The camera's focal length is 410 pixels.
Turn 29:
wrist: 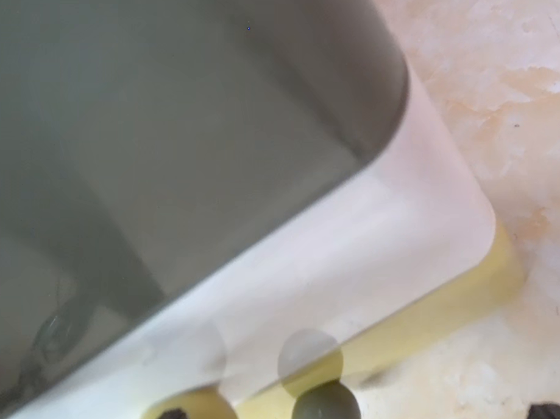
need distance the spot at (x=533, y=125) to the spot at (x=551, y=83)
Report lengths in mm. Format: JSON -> {"value_mm": 22}
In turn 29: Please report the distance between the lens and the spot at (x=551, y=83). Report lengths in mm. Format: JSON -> {"value_mm": 183}
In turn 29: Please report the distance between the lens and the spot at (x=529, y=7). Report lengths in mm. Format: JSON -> {"value_mm": 201}
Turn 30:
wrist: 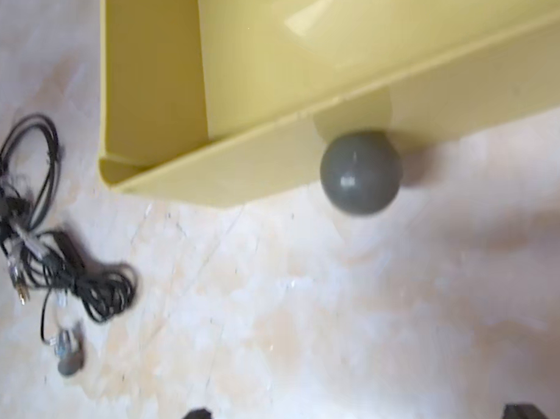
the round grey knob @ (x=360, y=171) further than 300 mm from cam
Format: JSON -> {"value": false}
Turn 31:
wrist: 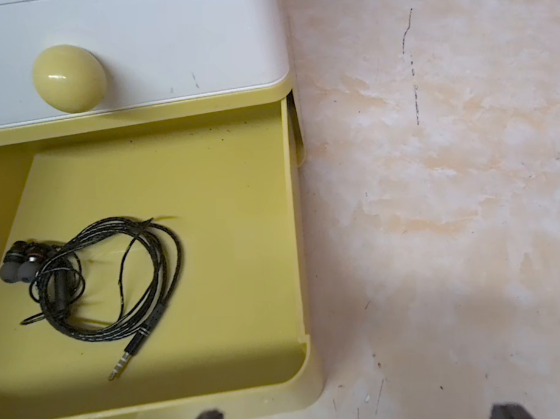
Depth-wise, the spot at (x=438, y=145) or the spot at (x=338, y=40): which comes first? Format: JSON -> {"value": "spot at (x=438, y=145)"}
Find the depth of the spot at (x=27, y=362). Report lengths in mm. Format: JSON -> {"value_mm": 259}
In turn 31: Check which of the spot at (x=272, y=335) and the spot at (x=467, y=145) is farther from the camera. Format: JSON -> {"value": "spot at (x=467, y=145)"}
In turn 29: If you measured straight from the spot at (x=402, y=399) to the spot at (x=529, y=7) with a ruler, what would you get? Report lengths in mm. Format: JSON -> {"value_mm": 203}
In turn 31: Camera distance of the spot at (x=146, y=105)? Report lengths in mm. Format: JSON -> {"value_mm": 243}
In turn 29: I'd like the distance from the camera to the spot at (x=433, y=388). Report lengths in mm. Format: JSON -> {"value_mm": 178}
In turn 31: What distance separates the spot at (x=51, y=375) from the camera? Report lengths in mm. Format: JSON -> {"value_mm": 252}
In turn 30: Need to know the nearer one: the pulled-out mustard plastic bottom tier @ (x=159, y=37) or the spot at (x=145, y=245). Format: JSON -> {"value": "pulled-out mustard plastic bottom tier @ (x=159, y=37)"}
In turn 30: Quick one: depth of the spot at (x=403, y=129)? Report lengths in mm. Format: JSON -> {"value_mm": 136}
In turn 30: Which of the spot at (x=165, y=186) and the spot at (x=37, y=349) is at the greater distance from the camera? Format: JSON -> {"value": "spot at (x=37, y=349)"}
